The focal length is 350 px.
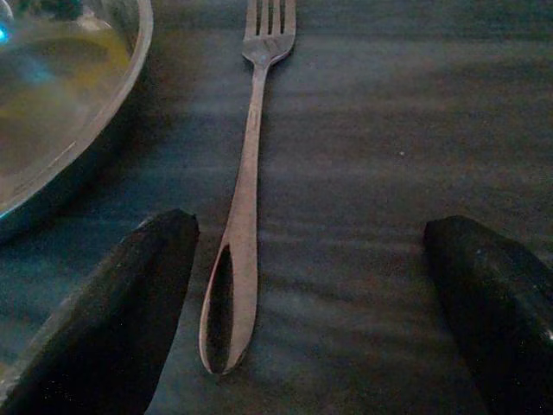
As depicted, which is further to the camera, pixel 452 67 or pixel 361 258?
pixel 452 67

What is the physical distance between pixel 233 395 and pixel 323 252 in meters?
0.043

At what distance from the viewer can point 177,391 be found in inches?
3.42

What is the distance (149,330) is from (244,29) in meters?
0.122

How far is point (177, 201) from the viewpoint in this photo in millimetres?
112

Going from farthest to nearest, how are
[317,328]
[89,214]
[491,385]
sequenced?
[89,214]
[317,328]
[491,385]

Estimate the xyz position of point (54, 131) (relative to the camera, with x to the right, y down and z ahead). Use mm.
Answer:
(-83, -26, 132)

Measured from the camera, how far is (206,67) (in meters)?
0.137

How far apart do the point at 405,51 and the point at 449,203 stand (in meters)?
0.062

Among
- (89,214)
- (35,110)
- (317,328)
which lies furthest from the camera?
(35,110)

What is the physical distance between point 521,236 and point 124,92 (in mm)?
118

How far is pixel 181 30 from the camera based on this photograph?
0.488 feet

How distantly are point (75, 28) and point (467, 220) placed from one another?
0.173 metres

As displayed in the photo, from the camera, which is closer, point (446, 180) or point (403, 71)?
point (446, 180)

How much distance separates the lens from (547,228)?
0.092 metres

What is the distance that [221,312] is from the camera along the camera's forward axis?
9.4cm

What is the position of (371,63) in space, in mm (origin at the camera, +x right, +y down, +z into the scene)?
(35, -50, 127)

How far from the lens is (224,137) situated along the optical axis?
12.0 cm

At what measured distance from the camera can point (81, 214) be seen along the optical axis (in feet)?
0.379

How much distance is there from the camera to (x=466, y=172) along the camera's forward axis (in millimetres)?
103

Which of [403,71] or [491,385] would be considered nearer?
[491,385]

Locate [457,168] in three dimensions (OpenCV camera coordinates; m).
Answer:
(0.054, -0.010, 0.104)
